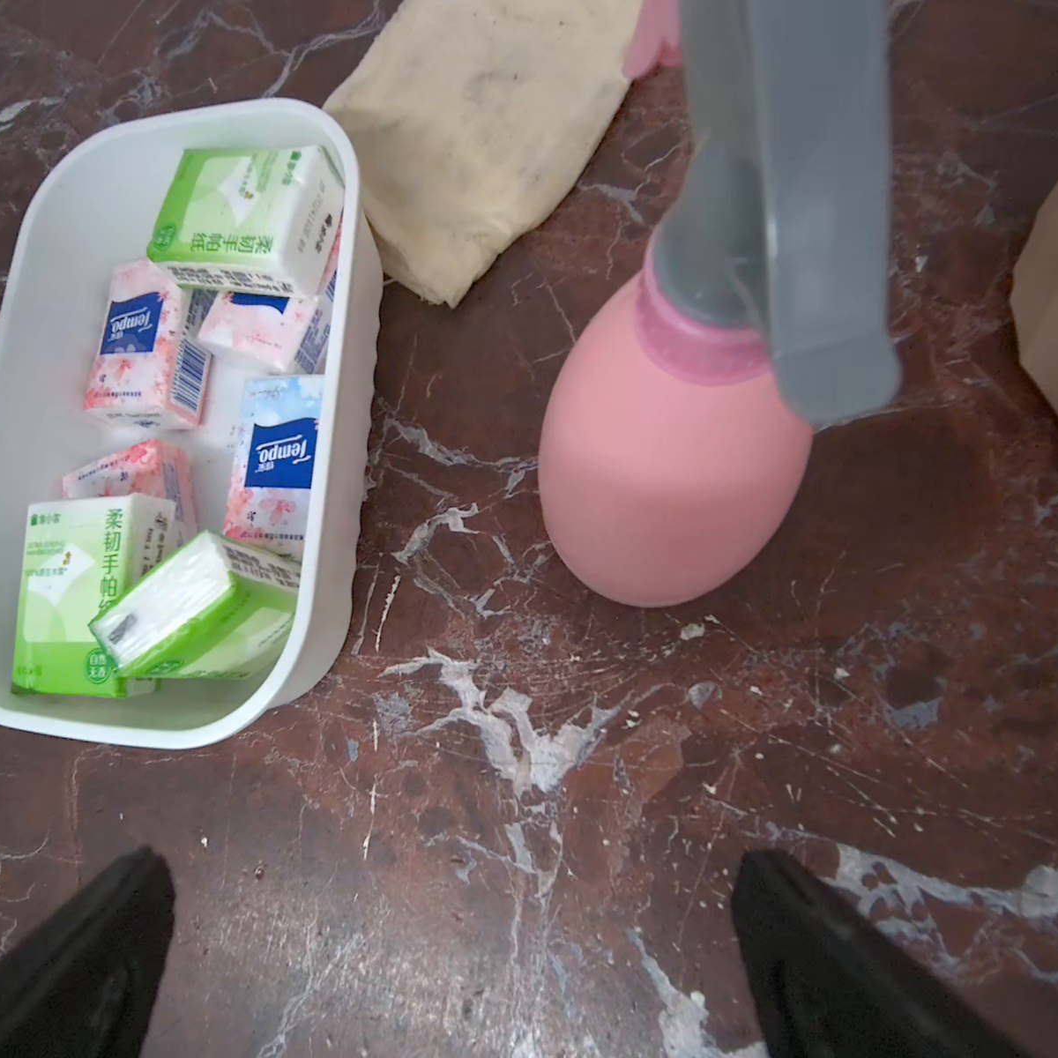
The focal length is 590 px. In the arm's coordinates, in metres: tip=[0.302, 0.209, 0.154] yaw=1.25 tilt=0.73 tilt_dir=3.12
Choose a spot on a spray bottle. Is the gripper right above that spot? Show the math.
Spray bottle: at (668, 458)
Where the gripper would land: (548, 759)
Error right in the picture ≈ 0.041 m
Error up in the picture ≈ 0.075 m
Picture right, in the arm's axes = (cos(yaw), sin(yaw)) = (cos(1.25), sin(1.25)) = (0.315, 0.949)
Picture up, in the arm's axes = (-sin(yaw), cos(yaw)) = (-0.949, 0.315)
Move = error right · picture right + error up · picture up = 0.041 · (0.315, 0.949) + 0.075 · (-0.949, 0.315) = (-0.058, 0.063) m
Target = tip + move = (0.302, 0.209) + (-0.058, 0.063) = (0.244, 0.272) m
Length of the move = √((-0.058)² + 0.063²) = 0.086 m
Lined up (within 0.02 m)? 0.086 ≥ 0.02, so no
